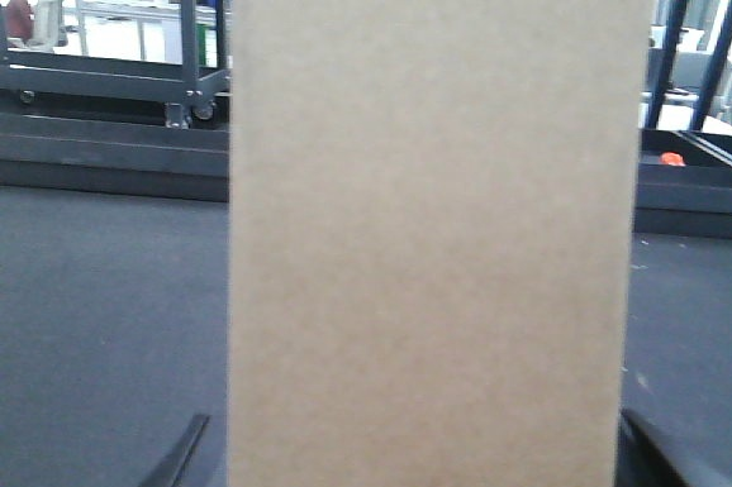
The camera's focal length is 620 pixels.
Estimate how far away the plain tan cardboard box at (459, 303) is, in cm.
8.1
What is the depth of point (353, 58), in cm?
7.6
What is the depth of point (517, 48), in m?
0.076
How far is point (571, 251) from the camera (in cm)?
7.6
